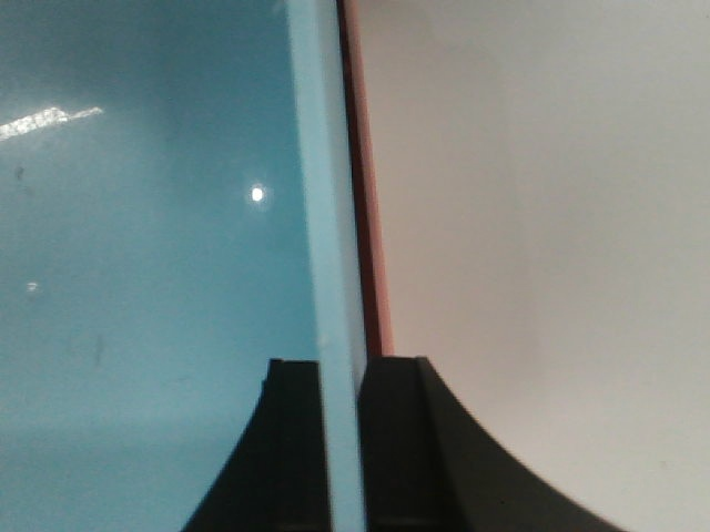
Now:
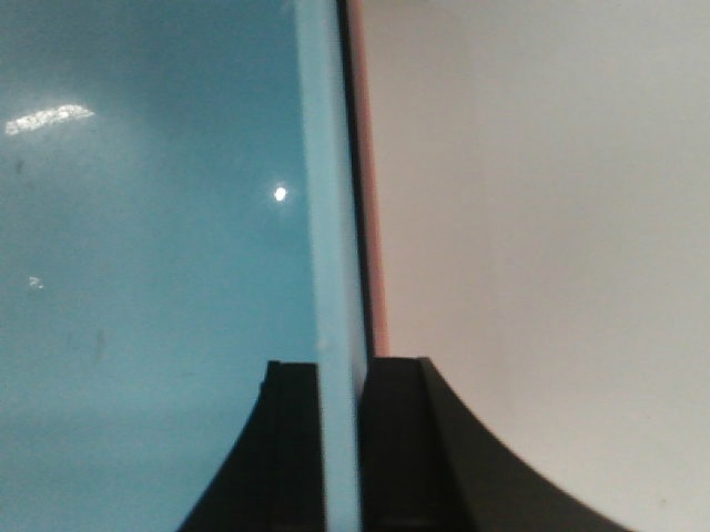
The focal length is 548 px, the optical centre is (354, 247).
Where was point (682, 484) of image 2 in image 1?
[681, 440]
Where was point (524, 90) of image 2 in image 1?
[516, 88]
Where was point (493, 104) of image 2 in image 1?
[488, 102]
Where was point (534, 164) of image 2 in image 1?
[528, 154]
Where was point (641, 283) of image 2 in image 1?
[632, 256]
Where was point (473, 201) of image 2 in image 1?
[474, 189]
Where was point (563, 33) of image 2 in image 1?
[549, 35]
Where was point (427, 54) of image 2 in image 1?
[427, 61]
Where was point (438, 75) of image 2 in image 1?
[438, 79]
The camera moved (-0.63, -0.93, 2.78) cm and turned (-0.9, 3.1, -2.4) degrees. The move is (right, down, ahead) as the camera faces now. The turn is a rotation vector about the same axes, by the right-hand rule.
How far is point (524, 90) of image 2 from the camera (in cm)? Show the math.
Same point in image 1: (516, 88)
Lens distortion: small
With the camera's turn undone = (516, 88) rotated by (0.9, -3.1, 2.4) degrees = (491, 87)
Disparity in x = 491 - 524 = -33 px
Pixels from centre = 491 - 354 = 137 px
Depth = (focal length * move right - pixels from centre * move ahead) / disparity = (548 * (-0.63) - 137 * 2.78) / (-33) = (-345.24 - 380.86) / (-33) = -726.1 / (-33) = 22.0 cm
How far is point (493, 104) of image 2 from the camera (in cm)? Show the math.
Same point in image 1: (488, 102)
Lens distortion: small
With the camera's turn undone = (488, 102) rotated by (0.9, -3.1, 2.4) degrees = (464, 100)
Disparity in x = 464 - 493 = -29 px
Pixels from centre = 464 - 354 = 110 px
Depth = (focal length * move right - pixels from centre * move ahead) / disparity = (548 * (-0.63) - 110 * 2.78) / (-29) = (-345.24 - 305.8) / (-29) = -651.04 / (-29) = 22.4 cm
